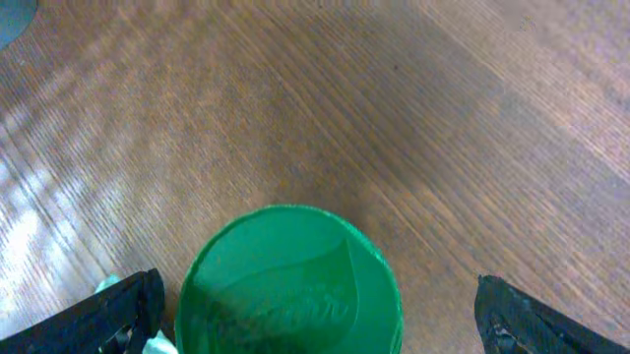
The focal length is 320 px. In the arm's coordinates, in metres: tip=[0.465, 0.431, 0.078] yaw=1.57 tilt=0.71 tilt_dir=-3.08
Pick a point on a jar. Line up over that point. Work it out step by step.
Jar: pixel (290, 280)
Going straight down, the gripper lands at: (311, 293)
Gap right in the picture ~ -0.006 m
Gap up in the picture ~ 0.004 m
Picture right, in the arm's axes = (cos(yaw), sin(yaw)) = (cos(1.57), sin(1.57)) = (0.001, 1.000)
Picture up, in the arm's axes = (-sin(yaw), cos(yaw)) = (-1.000, 0.001)
Move = gap right * picture right + gap up * picture up = -0.006 * (0.001, 1.000) + 0.004 * (-1.000, 0.001) = (-0.004, -0.006) m
Target = tip + move = (0.465, 0.431) + (-0.004, -0.006) = (0.461, 0.425) m
Length of the move = sqrt((-0.004)**2 + (-0.006)**2) = 0.007 m
Lined up already (within 0.02 m)? 0.007 < 0.02, so yes
